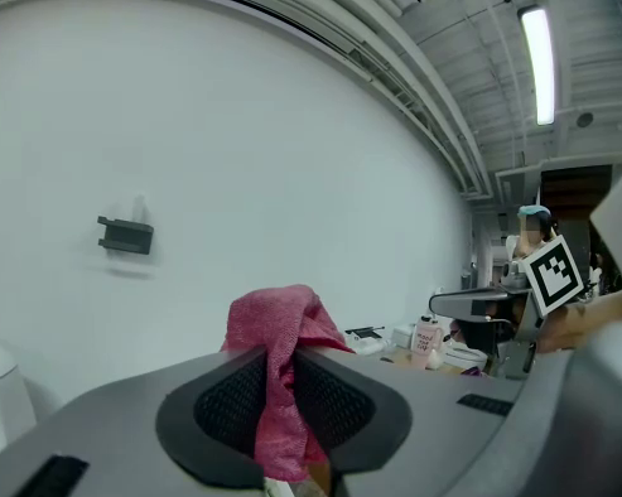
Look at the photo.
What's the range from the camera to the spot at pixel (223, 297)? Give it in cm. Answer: ~63.8 centimetres
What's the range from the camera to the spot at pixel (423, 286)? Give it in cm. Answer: ~161.4 centimetres
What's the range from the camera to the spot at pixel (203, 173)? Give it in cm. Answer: ~59.6 centimetres
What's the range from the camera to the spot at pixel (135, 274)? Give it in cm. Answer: ~45.5 centimetres
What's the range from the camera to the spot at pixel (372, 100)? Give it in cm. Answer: ~127.1 centimetres
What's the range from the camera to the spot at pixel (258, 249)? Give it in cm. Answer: ~72.5 centimetres
